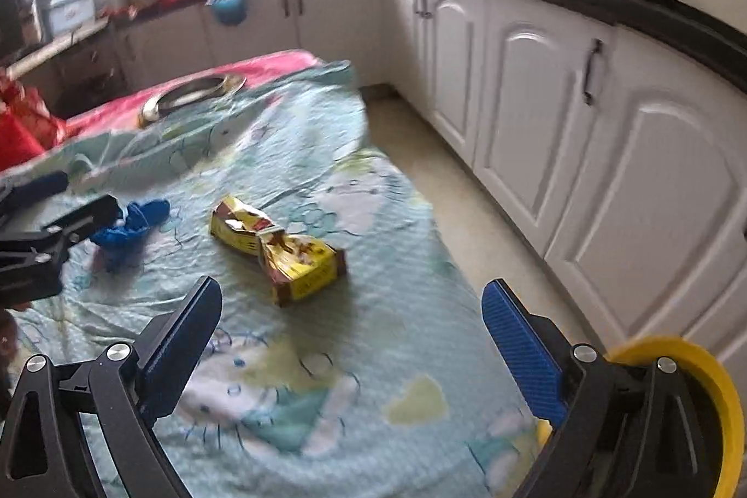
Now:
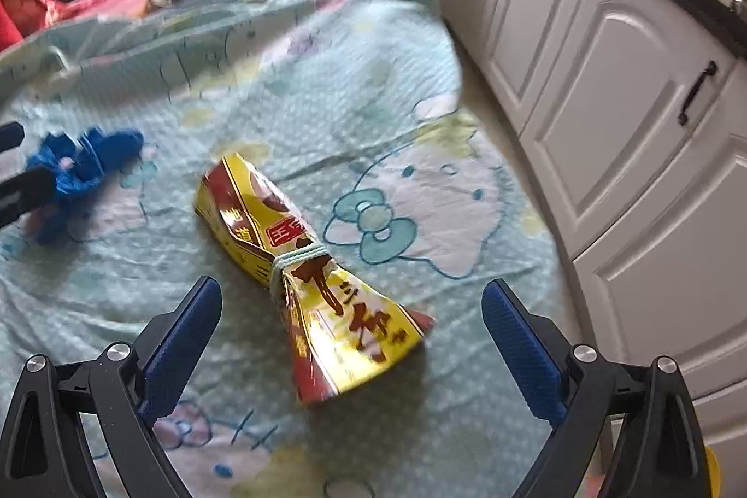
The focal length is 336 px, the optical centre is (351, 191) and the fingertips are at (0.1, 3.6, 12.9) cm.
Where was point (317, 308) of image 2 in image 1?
[281, 255]
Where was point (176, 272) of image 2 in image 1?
[203, 266]
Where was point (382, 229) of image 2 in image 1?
[317, 221]
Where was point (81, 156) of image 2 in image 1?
[130, 215]
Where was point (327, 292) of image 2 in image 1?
[285, 246]
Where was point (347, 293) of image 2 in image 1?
[295, 243]
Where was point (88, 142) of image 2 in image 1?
[135, 207]
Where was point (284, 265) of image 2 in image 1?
[262, 235]
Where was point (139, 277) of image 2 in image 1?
[181, 274]
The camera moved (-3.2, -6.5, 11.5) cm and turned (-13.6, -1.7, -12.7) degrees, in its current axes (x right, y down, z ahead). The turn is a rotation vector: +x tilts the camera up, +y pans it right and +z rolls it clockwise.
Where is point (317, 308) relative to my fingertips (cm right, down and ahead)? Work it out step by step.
Match in image 1: (281, 255)
Lens distortion: small
Without the rotation = (281, 255) rotated by (13.6, 1.7, 12.7) degrees = (289, 159)
Disparity in y = 159 - 308 = -149 px
Pixels from centre = 159 - 191 = -32 px
Depth = (focal length * move down - pixels from centre * move ahead) / disparity = (336 * (-6.5) - (-32) * 11.5) / (-149) = (-2184 - (-368)) / (-149) = -1816 / (-149) = 12.2 cm
Right of the camera: about -1.3 cm
Down from the camera: about 4.4 cm
Offset = (right, down, depth) - fingertips = (-1.3, 4.4, 12.2) - (0.1, 3.6, 12.9) = (-1.4, 0.8, -0.7) cm
If I closed now, would that point be between the fingertips? yes
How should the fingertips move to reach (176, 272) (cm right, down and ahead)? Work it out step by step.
Match in image 1: (203, 266)
Lens distortion: large, but it has little effect on this depth
Without the rotation = (203, 266) rotated by (13.6, 1.7, 12.7) degrees = (213, 153)
Disparity in y = 153 - 272 = -119 px
Pixels from centre = 153 - 191 = -38 px
Depth = (focal length * move down - pixels from centre * move ahead) / disparity = (336 * (-6.5) - (-38) * 11.5) / (-119) = (-2184 - (-437)) / (-119) = -1747 / (-119) = 14.7 cm
Right of the camera: about -8.7 cm
Down from the camera: about 4.0 cm
Offset = (right, down, depth) - fingertips = (-8.7, 4.0, 14.7) - (0.1, 3.6, 12.9) = (-8.8, 0.4, 1.8) cm
If I closed now, would that point be between the fingertips? no
